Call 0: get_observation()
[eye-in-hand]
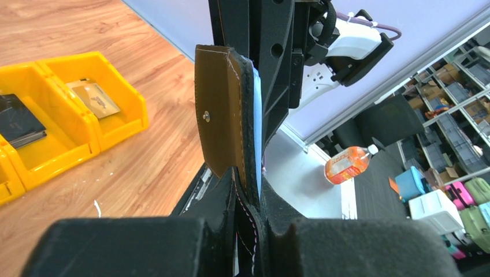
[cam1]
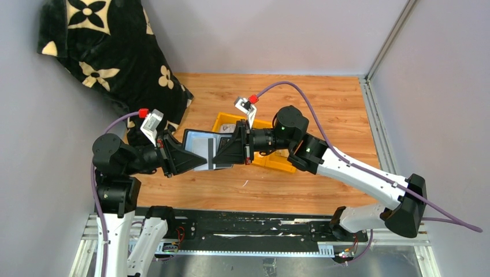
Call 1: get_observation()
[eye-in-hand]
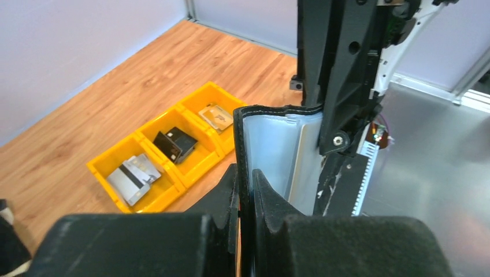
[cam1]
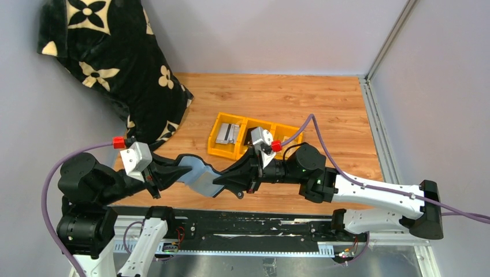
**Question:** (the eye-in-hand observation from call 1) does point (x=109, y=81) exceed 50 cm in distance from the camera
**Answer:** Yes

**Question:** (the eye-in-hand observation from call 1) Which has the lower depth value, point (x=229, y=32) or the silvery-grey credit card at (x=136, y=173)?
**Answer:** The silvery-grey credit card at (x=136, y=173) is closest.

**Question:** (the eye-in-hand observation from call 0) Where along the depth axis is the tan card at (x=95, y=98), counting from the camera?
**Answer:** Somewhere near 52 cm.

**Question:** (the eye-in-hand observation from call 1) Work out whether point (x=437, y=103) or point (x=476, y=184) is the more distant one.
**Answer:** I'd go with point (x=437, y=103).

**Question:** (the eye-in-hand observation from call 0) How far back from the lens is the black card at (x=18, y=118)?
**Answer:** Depth: 40 cm.

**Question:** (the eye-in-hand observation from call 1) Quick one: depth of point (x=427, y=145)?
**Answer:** Maybe 66 cm.

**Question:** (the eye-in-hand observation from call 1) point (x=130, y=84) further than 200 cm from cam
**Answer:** No

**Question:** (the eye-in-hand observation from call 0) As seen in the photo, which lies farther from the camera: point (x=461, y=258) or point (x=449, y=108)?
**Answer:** Point (x=449, y=108), it's more distant.

